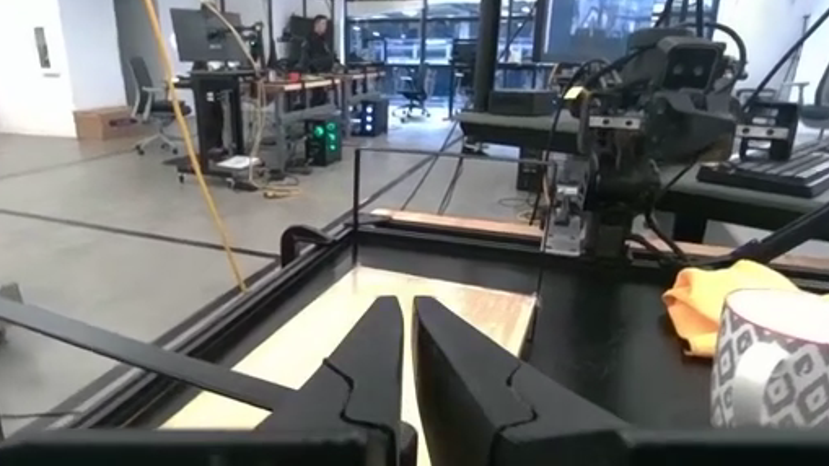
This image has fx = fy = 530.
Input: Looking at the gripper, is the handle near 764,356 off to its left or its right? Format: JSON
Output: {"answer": "right"}
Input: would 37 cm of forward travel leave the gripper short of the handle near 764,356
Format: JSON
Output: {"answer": false}
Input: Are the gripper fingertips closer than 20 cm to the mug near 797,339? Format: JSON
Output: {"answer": false}
